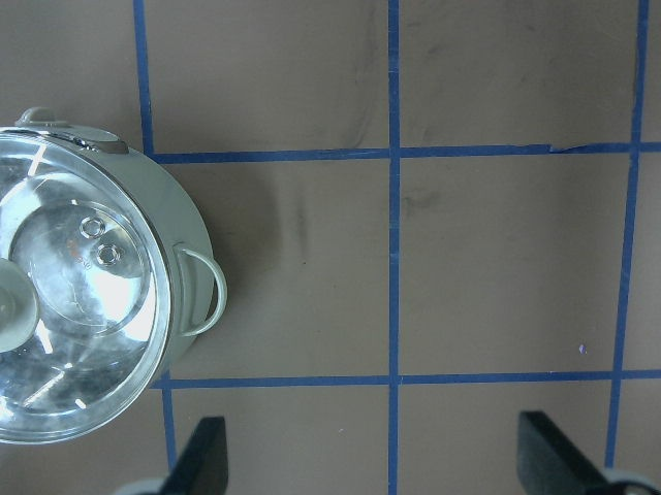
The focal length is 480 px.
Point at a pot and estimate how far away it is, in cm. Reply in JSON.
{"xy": [111, 272], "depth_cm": 43.3}
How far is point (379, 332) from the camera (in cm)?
50.3
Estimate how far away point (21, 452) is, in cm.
52.7
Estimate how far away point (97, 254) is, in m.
0.43
